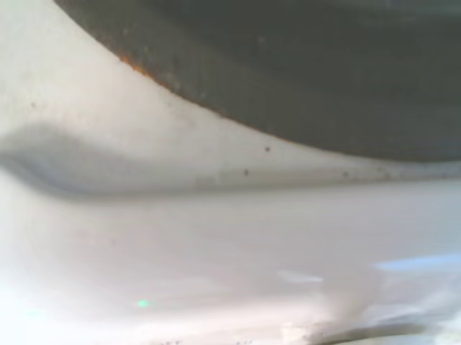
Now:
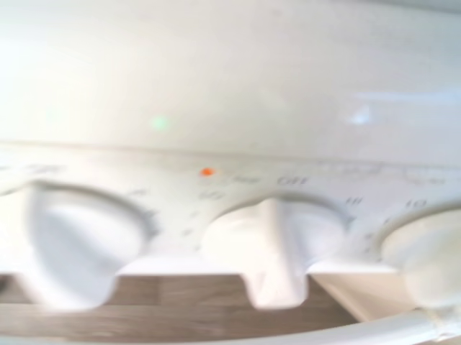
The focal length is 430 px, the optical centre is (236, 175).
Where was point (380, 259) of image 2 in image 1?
out of view
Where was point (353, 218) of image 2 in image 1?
out of view
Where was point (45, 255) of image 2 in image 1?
out of view
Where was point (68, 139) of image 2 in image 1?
out of view
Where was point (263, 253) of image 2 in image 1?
out of view
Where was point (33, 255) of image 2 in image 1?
out of view
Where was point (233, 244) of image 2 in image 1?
out of view
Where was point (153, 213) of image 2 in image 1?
out of view
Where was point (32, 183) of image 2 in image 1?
out of view
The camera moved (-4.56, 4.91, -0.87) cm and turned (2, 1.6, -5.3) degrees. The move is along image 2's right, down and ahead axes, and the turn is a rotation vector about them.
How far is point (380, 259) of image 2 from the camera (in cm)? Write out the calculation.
Match in image 1: out of view, so can't triangulate
Depth ≈ 18.6 cm
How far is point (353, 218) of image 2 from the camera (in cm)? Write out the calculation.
Match in image 1: out of view, so can't triangulate
Depth ≈ 15.4 cm
